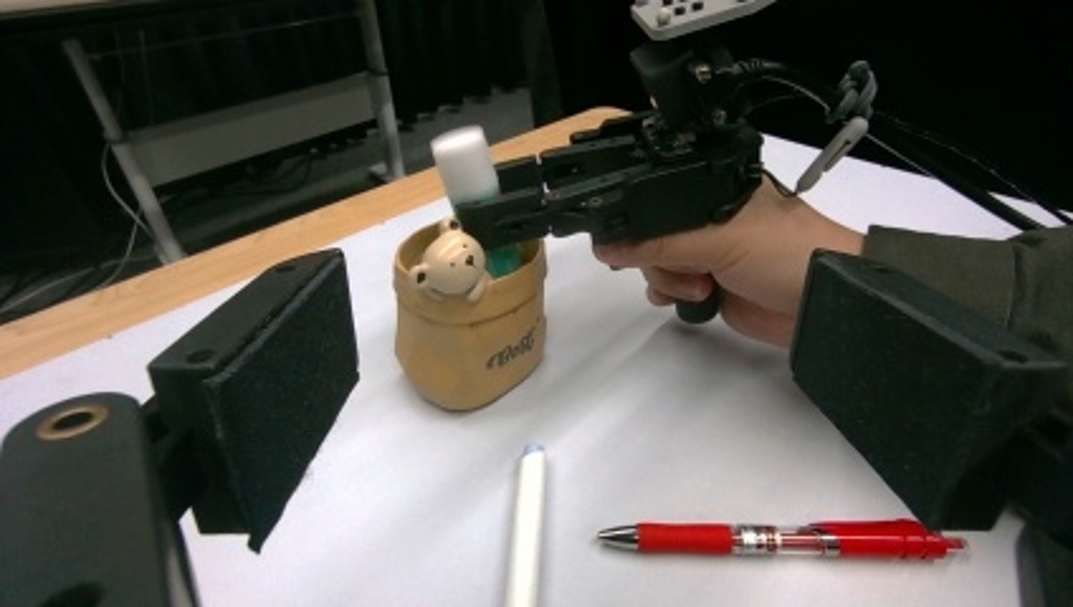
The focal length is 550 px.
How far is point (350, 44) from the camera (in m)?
2.12
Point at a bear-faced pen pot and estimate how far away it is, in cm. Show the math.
Location: (469, 324)
Endpoints: (398, 314), (542, 314)
Apparent size = 542 - 398 = 144 px
True size: about 7.4 cm
Depth = focal length * true size / apparent size = 550 * 7.4 / 144 = 28.3 cm
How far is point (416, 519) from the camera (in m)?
0.25
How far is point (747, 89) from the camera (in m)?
0.24
